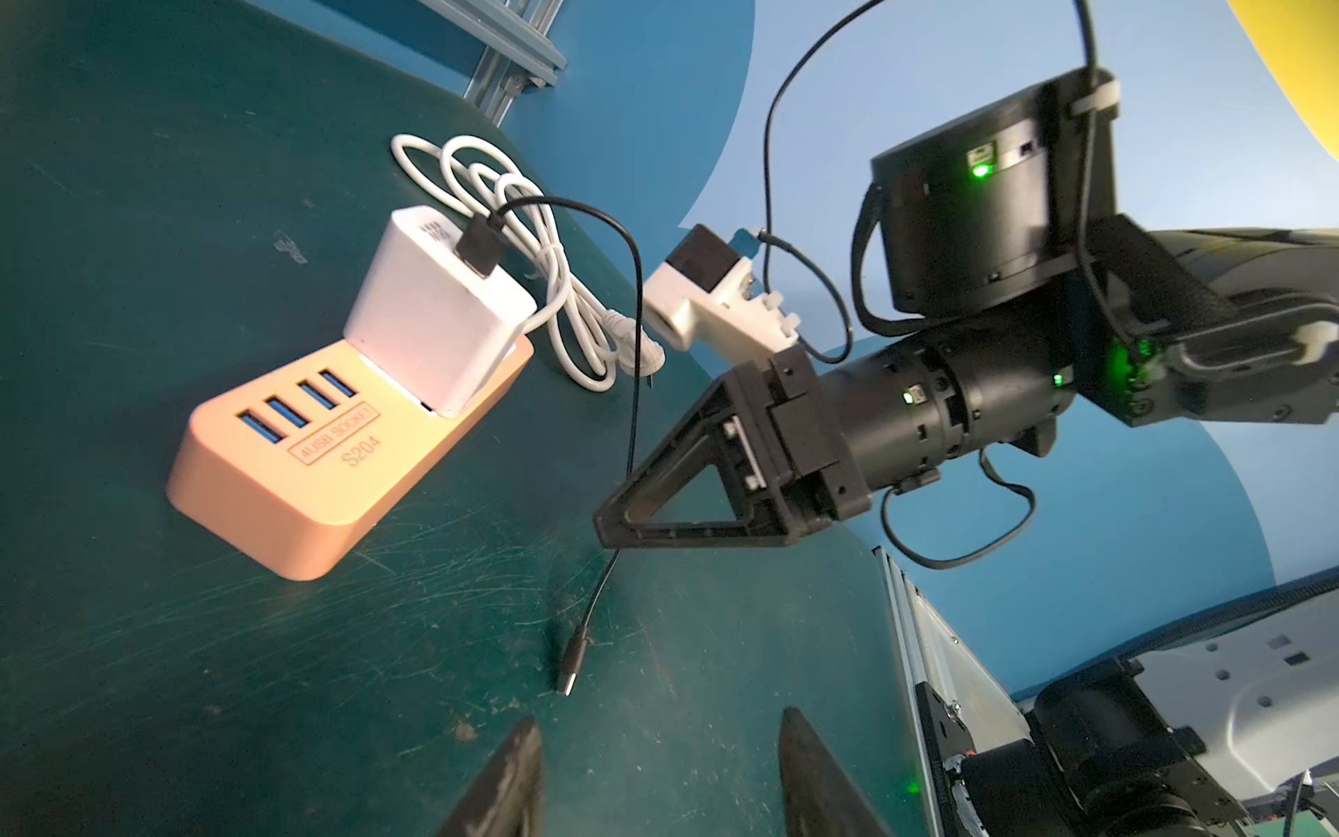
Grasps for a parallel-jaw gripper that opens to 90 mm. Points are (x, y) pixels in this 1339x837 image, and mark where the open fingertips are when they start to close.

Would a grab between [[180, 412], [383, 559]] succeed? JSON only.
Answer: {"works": false, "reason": "off_balance"}

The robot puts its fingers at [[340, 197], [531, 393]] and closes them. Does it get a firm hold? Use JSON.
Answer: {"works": true}

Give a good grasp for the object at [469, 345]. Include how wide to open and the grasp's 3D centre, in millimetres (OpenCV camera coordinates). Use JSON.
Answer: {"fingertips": [[356, 216], [531, 372]], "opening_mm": 72, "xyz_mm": [-74, -50, 164]}

